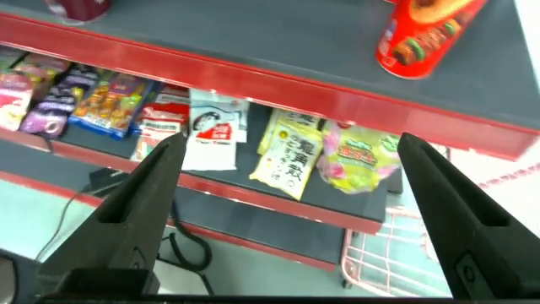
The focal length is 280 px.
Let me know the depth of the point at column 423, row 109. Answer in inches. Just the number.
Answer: 11.3
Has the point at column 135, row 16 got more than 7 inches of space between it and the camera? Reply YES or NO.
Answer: YES
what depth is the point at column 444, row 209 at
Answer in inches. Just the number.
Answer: 3.6
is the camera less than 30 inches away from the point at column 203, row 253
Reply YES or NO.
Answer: NO
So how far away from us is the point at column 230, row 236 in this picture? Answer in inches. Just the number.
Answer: 40.6
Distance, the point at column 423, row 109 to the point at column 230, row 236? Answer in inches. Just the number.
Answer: 34.7
